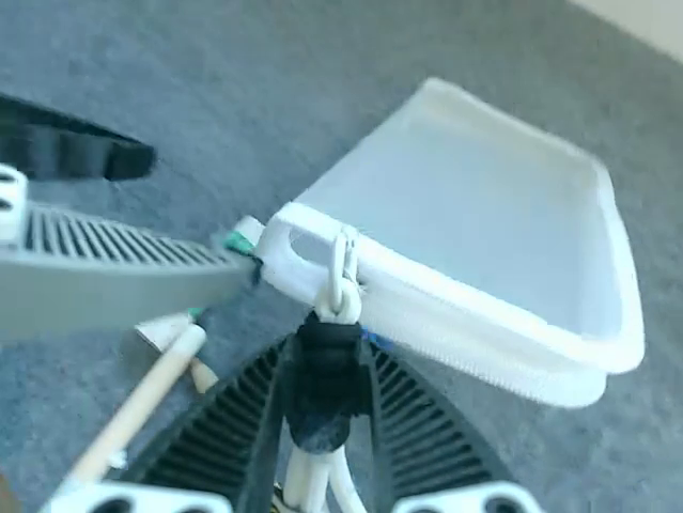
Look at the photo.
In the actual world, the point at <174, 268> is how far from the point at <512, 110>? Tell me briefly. About 11.5 in apart.
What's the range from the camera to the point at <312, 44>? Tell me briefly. 14.4 in or so.
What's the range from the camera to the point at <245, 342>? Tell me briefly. Estimated at 9.5 in.
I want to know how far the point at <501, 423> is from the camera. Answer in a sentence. It's 8.9 in away.
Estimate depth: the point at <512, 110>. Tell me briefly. Maybe 13.3 in.
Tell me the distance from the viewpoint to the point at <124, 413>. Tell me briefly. Maybe 8.4 in.
